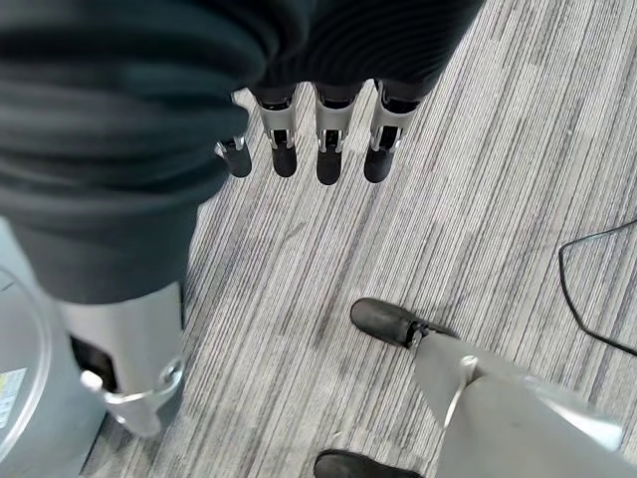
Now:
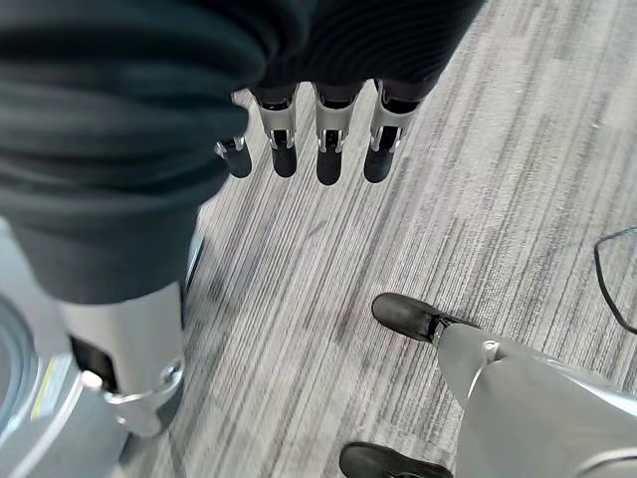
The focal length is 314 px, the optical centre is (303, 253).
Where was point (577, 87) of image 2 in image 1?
[554, 93]
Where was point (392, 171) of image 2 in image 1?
hidden
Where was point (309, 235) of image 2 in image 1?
[287, 237]
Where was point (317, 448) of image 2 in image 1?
[291, 456]
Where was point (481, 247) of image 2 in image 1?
[458, 252]
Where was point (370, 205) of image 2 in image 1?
[350, 208]
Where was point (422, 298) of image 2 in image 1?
[400, 303]
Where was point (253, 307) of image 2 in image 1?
[227, 312]
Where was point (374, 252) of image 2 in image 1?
[353, 256]
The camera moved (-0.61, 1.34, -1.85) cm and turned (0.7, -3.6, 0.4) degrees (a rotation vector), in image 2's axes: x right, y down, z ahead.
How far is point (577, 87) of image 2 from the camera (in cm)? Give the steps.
In image 1: (554, 93)
Lens distortion: small
Corrected for the turn = (554, 93) rotated by (-0.7, 3.6, -0.4) degrees = (585, 87)
Disparity in x = 585 - 577 = 8 px, too small to triangulate
Estimated depth ≈ 55.0 cm
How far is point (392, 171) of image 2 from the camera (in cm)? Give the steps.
In image 1: hidden, so can't triangulate
Estimated depth ≈ 58.5 cm
